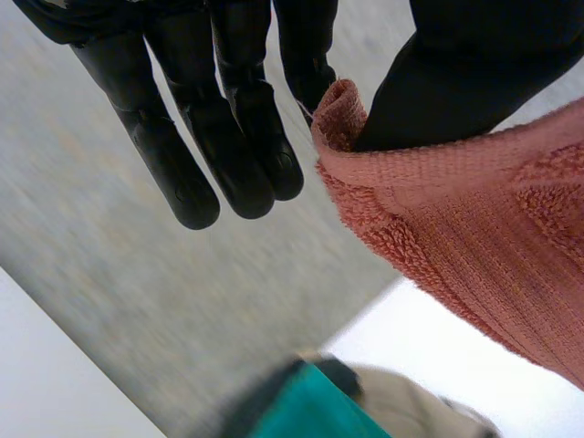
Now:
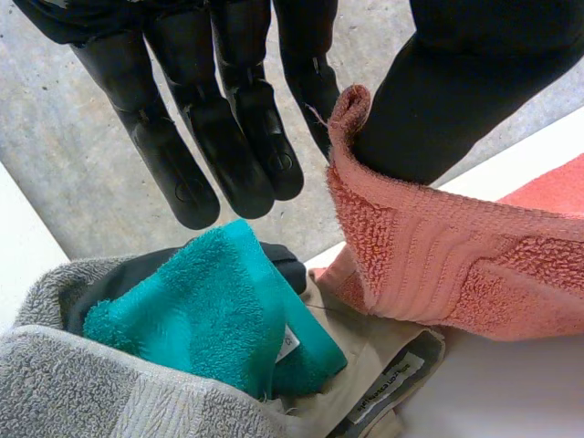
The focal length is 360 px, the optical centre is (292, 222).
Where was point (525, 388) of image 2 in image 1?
out of view
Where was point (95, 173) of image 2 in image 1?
[127, 298]
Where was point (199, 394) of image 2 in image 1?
out of view
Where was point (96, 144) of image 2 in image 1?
[125, 272]
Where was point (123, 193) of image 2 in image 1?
[156, 311]
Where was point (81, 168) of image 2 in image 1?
[114, 296]
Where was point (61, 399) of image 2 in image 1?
out of view
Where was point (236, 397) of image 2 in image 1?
out of view
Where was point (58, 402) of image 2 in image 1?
out of view
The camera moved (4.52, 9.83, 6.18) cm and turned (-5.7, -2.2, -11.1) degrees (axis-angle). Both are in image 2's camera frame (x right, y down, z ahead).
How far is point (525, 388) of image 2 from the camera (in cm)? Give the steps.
Same point in image 1: out of view, so can't triangulate
Estimated depth: about 21.3 cm
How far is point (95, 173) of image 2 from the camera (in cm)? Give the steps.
Same point in image 1: (127, 298)
Lens distortion: small
With the camera's turn undone = (127, 298) rotated by (5.7, 2.2, 11.1) degrees = (137, 230)
Shift in y = 230 - 173 = 57 px
Pixels from centre = 230 - 222 = 8 px
Depth = (focal length * move down - pixels from centre * move ahead) / shift = (360 * 9.83 - 8 * 6.18) / 57 = (3538.8 - 49.44) / 57 = 3489.36 / 57 = 61.2 cm
